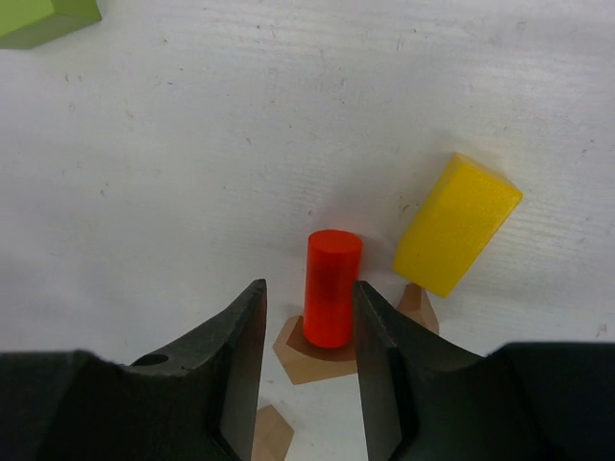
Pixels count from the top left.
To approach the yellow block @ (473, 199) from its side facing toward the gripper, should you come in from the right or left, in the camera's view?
Left.
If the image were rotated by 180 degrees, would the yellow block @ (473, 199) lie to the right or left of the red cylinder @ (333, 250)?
Left.
